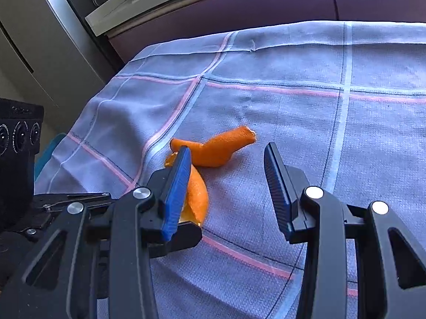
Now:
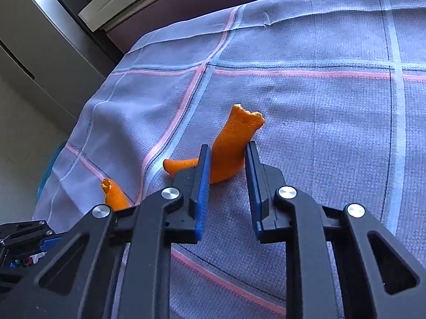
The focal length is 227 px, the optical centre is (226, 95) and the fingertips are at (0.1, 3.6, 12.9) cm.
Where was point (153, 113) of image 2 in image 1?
[154, 111]
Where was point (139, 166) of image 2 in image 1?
[141, 149]
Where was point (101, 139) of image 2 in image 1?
[105, 130]
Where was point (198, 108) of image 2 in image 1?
[192, 110]
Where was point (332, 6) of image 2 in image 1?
[305, 40]
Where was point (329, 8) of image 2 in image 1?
[302, 41]
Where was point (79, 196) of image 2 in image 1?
[82, 175]
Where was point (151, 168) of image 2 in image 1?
[150, 151]
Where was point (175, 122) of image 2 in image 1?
[172, 119]
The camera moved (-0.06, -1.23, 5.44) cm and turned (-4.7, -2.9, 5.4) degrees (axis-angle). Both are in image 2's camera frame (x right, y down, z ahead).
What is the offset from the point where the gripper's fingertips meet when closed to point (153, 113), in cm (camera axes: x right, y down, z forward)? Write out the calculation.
Match in image 1: (154, 111)
Lens distortion: too large to triangulate
Estimated depth ~ 20.3 cm
Right of the camera ~ -6.7 cm
Down from the camera ~ 1.7 cm
From the fingertips = (right, down, depth) - fingertips = (-6.7, 1.7, 20.3) - (0.1, 3.6, 12.9) = (-6.8, -1.9, 7.4) cm
Between the fingers? no
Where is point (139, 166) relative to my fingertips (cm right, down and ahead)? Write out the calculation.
Match in image 1: (141, 149)
Lens distortion: noticeable, but triangulation still works here
With the camera's turn undone = (141, 149) rotated by (4.7, 2.9, -5.4) degrees = (160, 136)
Shift in y = 136 - 166 = -30 px
Pixels from centre = 136 - 95 = 41 px
Depth = (focal length * move down - pixels from centre * move ahead) / shift = (227 * (-1.23) - 41 * 5.44) / (-30) = (-279.21 - 223.04) / (-30) = -502.25 / (-30) = 16.7 cm
Right of the camera ~ -7.0 cm
Down from the camera ~ 5.7 cm
From the fingertips = (right, down, depth) - fingertips = (-7.0, 5.7, 16.7) - (0.1, 3.6, 12.9) = (-7.1, 2.1, 3.8) cm
Between the fingers? no
